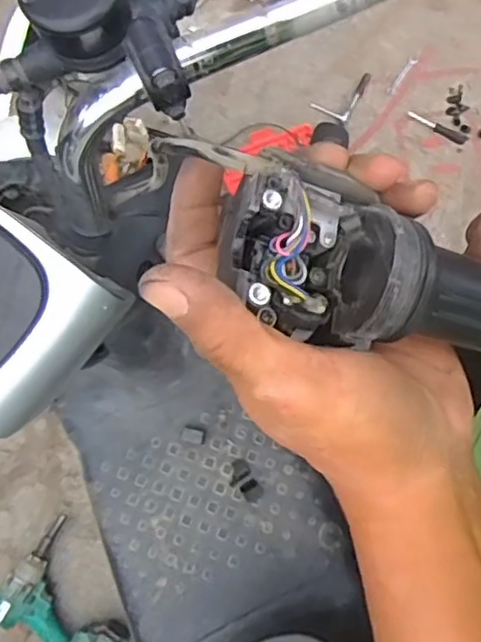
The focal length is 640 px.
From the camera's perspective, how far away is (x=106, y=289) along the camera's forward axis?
1.229 feet

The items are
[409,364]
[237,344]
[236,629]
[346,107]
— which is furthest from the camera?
[346,107]

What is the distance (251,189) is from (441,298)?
0.250 ft

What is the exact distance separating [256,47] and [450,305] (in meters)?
0.162

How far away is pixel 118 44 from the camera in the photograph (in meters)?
0.299

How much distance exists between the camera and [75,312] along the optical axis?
374 mm

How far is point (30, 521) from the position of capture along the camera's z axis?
1297mm

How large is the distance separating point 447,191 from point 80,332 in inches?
45.45

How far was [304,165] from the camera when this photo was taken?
23.1cm

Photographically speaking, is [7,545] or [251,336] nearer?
[251,336]

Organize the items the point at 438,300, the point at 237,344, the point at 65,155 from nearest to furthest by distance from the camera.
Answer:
the point at 237,344 → the point at 438,300 → the point at 65,155

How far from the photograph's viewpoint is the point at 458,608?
0.234 metres

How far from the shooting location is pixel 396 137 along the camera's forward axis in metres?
1.398

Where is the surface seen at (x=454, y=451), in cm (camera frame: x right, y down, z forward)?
(7.8, 4.6, 23.8)

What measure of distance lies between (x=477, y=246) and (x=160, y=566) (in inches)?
31.64

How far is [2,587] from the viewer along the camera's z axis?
3.965 feet

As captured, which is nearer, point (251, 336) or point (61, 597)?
point (251, 336)

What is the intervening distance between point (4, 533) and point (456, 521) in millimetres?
1221

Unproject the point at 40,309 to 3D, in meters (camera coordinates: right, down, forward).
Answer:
(-0.112, -0.007, 0.367)

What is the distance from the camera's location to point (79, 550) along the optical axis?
1295 millimetres

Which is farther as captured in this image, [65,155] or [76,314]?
[76,314]

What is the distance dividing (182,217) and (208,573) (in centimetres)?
77.7

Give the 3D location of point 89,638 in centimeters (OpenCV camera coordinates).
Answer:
(-25.8, 53.9, 118.6)
